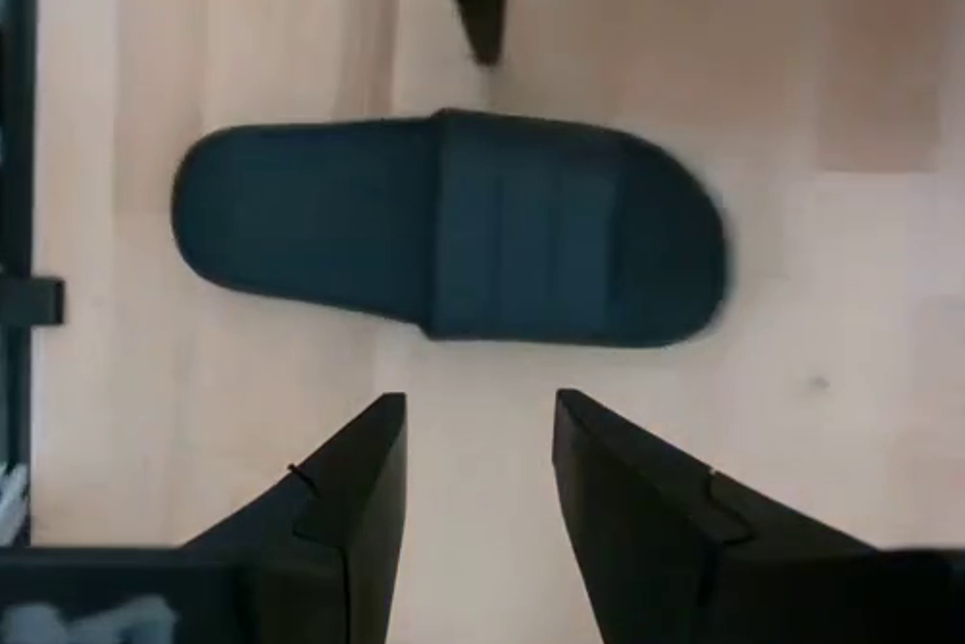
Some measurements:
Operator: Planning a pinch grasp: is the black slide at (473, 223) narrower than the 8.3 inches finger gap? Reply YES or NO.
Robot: YES
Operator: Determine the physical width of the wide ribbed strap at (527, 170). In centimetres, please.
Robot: About 7 centimetres
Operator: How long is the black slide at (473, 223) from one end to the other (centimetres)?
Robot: About 24 centimetres
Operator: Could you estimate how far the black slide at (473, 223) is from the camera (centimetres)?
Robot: About 24 centimetres
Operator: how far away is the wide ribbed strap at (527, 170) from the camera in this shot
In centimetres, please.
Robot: About 24 centimetres
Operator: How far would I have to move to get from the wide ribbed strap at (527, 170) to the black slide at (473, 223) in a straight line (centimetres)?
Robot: About 3 centimetres
